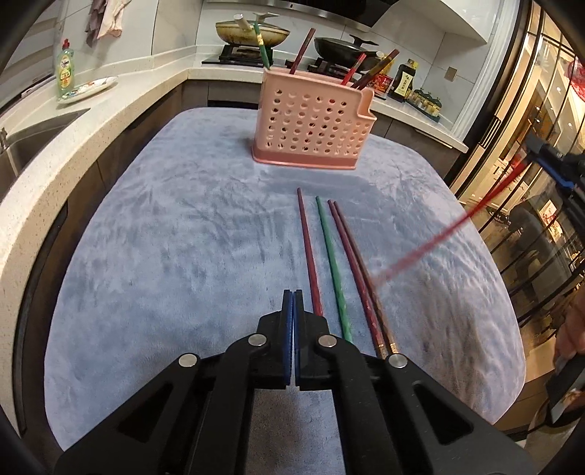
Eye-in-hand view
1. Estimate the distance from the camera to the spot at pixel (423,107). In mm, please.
Somewhere near 1001 mm.
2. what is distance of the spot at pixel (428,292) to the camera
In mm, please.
Roughly 242 mm.
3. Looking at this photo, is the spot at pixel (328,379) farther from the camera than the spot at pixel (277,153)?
no
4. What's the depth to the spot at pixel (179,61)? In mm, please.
Looks like 596 mm.
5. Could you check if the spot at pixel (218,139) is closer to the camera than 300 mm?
no
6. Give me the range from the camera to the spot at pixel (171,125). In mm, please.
It's 372 mm away.
